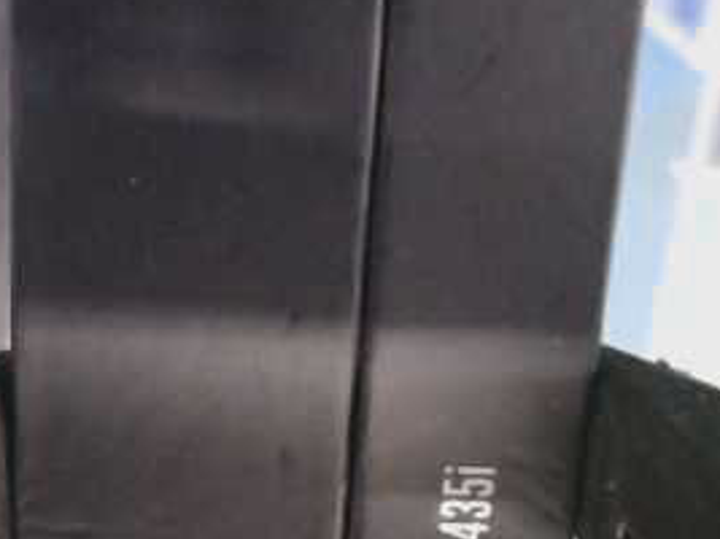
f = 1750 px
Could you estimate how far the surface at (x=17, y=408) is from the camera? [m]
Depth: 0.142 m.

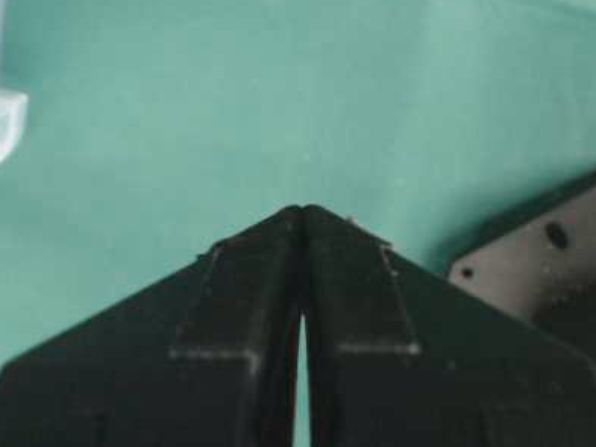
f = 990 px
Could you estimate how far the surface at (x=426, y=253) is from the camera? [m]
Depth: 0.426 m.

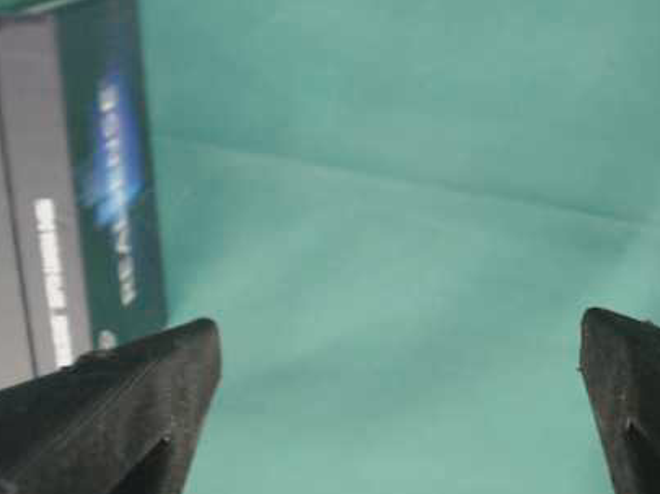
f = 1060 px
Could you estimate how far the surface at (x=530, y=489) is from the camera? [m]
Depth: 0.466 m.

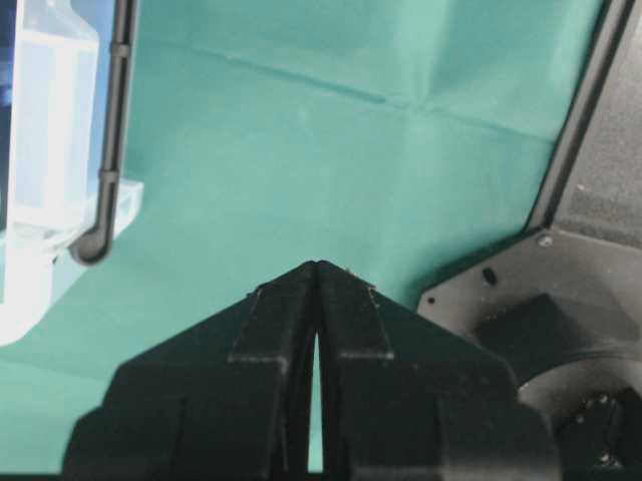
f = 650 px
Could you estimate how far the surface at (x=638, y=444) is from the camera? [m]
Depth: 0.339 m.

